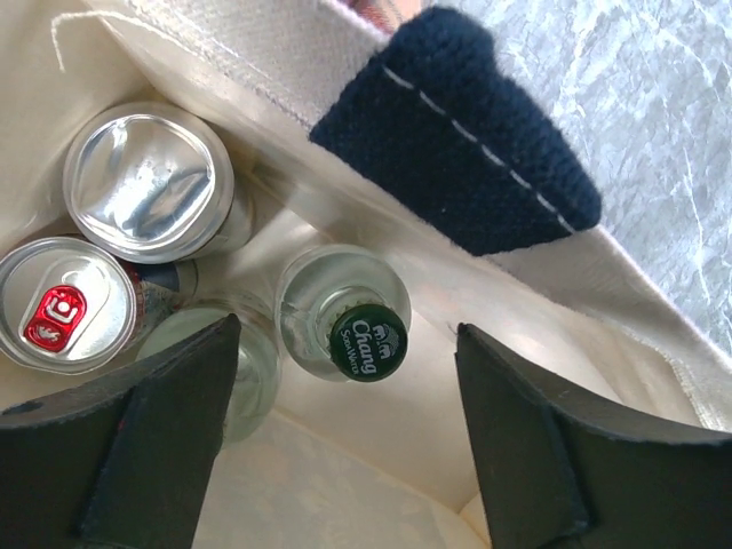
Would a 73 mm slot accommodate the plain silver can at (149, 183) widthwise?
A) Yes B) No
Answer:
A
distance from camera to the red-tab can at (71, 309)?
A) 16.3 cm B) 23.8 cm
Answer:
A
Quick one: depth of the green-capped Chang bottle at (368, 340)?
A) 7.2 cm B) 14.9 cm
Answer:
B
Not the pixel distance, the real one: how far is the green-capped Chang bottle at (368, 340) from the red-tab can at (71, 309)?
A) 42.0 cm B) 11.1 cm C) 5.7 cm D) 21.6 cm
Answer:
B
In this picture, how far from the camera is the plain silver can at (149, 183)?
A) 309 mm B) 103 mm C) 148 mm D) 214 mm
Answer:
C
